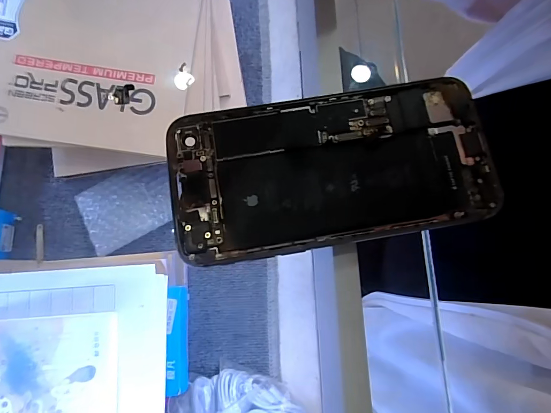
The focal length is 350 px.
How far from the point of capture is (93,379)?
0.23 meters

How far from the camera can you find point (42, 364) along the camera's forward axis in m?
0.23

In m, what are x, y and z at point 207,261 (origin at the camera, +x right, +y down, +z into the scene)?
(-0.028, 0.022, 0.144)

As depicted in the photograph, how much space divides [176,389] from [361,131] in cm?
28.8

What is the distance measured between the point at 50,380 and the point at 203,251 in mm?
173

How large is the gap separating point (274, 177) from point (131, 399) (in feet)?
0.59

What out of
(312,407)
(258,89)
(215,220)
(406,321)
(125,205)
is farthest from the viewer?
(258,89)

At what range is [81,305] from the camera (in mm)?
247

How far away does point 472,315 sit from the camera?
0.627 feet

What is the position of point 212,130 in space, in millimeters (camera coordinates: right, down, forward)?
(-28, -34, 159)

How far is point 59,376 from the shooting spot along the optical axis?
0.757ft

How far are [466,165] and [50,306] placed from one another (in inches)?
10.64

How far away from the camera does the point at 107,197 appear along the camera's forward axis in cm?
42.6

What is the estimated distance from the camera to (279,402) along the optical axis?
371 millimetres

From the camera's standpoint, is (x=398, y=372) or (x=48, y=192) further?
(x=48, y=192)

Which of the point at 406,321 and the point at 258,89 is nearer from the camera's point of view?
the point at 406,321

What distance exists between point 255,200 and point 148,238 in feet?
1.01

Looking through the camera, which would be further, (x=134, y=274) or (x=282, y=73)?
(x=282, y=73)

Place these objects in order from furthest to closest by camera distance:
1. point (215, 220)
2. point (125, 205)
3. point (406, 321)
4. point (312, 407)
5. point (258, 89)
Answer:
point (258, 89) > point (125, 205) > point (312, 407) > point (406, 321) > point (215, 220)

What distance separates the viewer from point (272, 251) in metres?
0.14

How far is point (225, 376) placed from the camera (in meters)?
0.38

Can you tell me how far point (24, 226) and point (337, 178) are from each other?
434mm

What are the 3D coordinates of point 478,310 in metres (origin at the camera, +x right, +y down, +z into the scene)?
(0.108, 0.055, 0.189)
